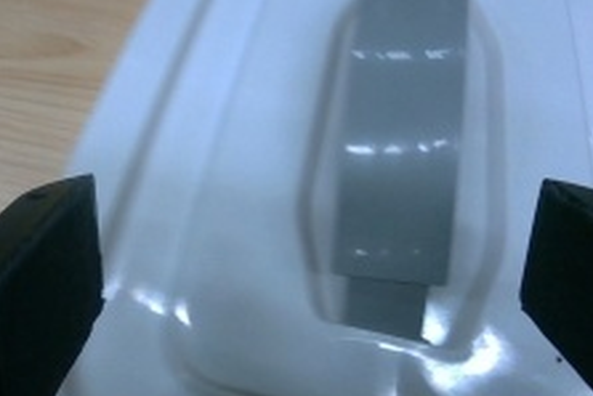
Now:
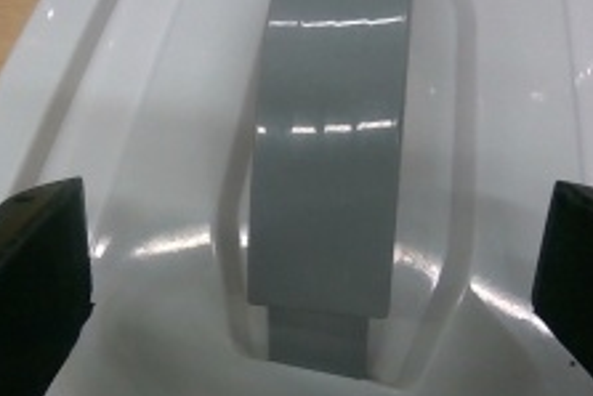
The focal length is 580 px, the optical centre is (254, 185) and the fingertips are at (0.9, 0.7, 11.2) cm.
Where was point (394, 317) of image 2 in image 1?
[447, 291]
